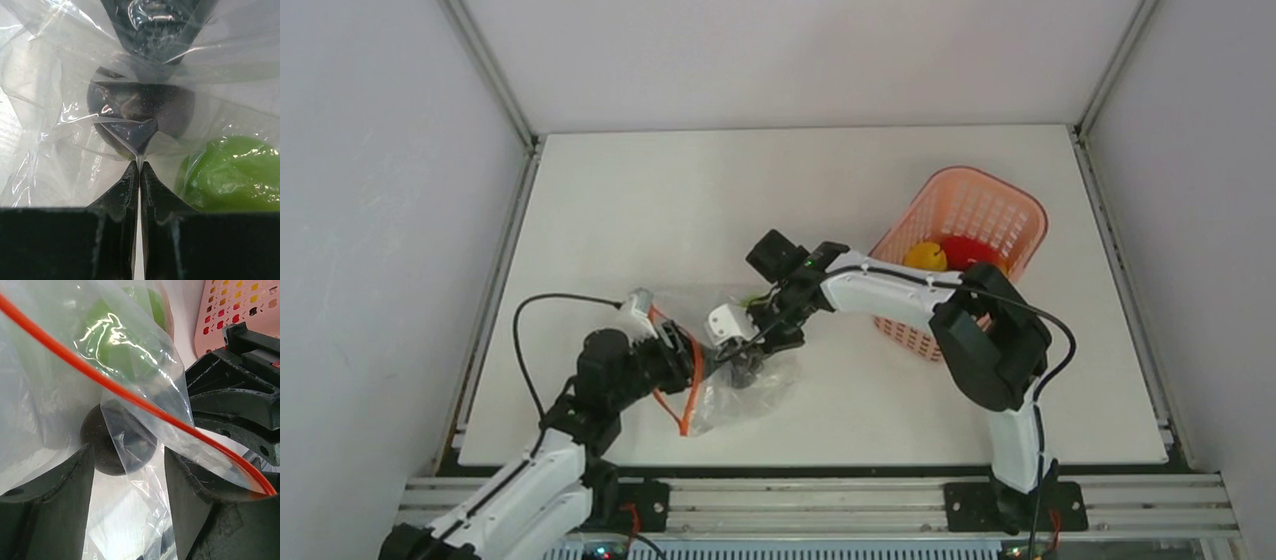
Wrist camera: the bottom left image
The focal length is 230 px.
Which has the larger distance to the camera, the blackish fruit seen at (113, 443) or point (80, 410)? point (80, 410)
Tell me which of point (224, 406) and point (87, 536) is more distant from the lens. point (87, 536)
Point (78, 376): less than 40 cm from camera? yes
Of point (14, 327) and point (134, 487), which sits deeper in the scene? point (134, 487)
